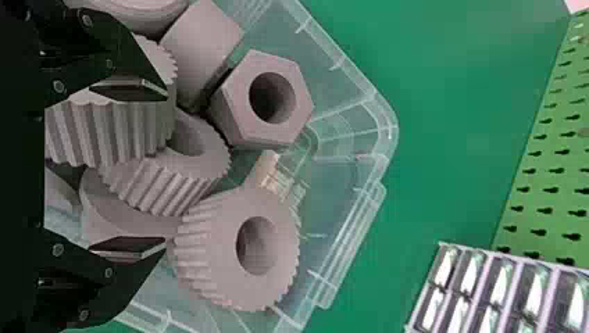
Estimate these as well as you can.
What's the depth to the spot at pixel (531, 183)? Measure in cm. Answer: approx. 65.1 cm
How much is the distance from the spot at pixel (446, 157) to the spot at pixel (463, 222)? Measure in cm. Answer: approx. 13.6 cm
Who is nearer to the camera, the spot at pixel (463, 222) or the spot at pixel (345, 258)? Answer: the spot at pixel (345, 258)
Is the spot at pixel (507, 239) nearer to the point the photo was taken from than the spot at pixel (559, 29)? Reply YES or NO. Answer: YES
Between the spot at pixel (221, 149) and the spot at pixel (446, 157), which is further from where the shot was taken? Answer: the spot at pixel (446, 157)
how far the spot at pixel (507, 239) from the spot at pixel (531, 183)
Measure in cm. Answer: approx. 14.1 cm
